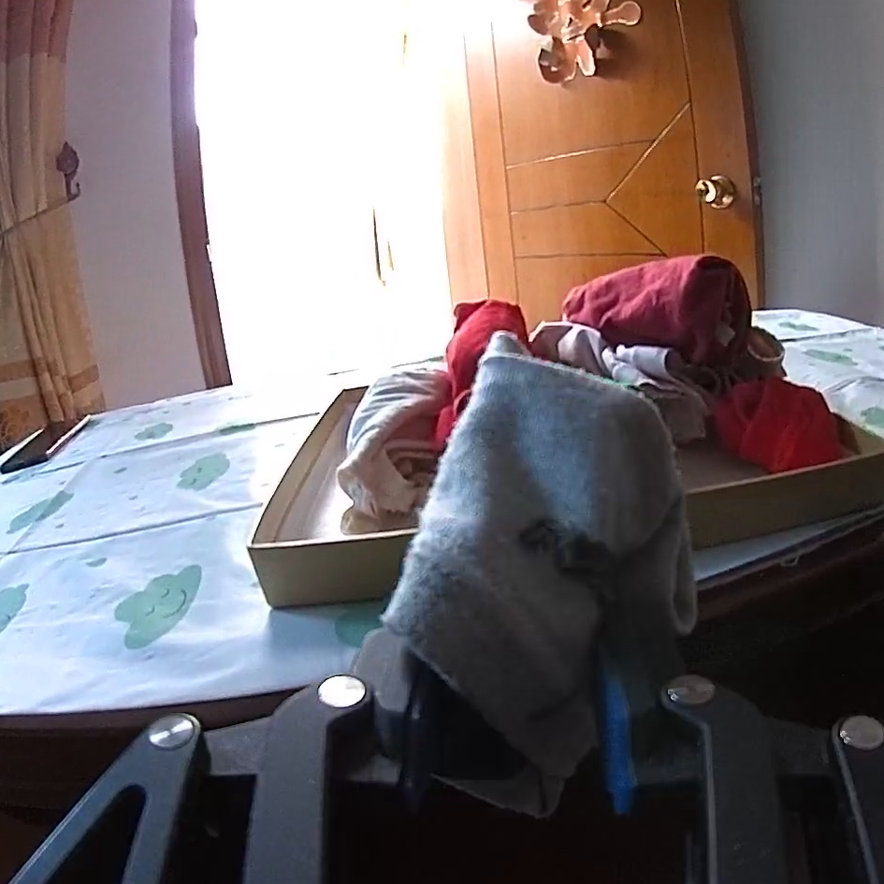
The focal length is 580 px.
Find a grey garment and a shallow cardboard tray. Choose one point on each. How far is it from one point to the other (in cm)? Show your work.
Grey garment: at (551, 523), depth ~ 9.4 cm
Shallow cardboard tray: at (301, 557), depth ~ 21.1 cm
Offset in the image plane ~ 9.4 cm
Depth offset = 21.1 - 9.4 = 11.7 cm
Distance = sqrt(offset in the image plane**2 + depth offset**2) = sqrt(9.4**2 + 11.7**2) = 15.0 cm
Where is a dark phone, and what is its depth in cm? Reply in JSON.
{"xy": [42, 446], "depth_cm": 48.5}
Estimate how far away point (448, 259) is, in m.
1.608
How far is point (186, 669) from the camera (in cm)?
18.0
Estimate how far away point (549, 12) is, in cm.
103.5
